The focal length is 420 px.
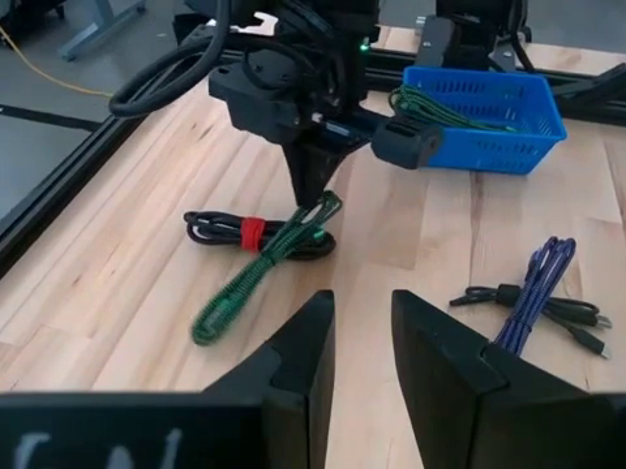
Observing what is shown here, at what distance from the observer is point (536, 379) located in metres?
0.060

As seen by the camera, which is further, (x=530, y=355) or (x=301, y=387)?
(x=530, y=355)

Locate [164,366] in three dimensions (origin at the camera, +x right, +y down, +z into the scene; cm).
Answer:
(-10.7, 9.6, 30.8)

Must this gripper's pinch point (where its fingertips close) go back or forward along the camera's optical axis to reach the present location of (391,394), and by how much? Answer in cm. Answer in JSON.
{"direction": "forward", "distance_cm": 18.1}

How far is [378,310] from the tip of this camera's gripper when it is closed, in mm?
231

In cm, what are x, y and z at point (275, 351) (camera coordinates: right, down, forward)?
(-0.6, 2.0, 7.2)

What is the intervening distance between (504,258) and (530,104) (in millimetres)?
201

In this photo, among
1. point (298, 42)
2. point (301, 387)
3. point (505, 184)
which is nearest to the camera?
point (301, 387)

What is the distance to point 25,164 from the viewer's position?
1756 millimetres

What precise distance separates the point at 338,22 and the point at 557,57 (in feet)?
1.554

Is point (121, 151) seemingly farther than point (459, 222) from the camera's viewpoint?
Yes

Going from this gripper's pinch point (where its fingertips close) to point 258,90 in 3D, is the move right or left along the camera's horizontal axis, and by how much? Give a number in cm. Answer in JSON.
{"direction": "left", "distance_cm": 4.6}

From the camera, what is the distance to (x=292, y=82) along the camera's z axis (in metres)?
0.255

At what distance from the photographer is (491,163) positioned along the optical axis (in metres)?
0.417

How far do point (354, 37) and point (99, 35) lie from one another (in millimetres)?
2664

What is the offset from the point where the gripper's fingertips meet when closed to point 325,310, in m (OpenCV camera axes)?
(-0.011, -0.004, -0.018)

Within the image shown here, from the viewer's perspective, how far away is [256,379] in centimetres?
6.2

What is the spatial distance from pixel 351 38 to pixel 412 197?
0.602ft

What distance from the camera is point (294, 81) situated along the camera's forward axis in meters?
0.255

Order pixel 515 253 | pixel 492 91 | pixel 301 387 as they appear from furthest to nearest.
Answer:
pixel 492 91, pixel 515 253, pixel 301 387

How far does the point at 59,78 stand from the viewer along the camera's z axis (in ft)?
7.152

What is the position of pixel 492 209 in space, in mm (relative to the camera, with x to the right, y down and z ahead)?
(173, -24, 400)

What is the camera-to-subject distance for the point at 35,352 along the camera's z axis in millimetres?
318

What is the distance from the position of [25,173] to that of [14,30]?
1200mm

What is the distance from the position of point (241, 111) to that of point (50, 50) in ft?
8.859

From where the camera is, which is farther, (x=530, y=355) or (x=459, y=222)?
(x=459, y=222)

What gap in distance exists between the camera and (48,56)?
2329 mm
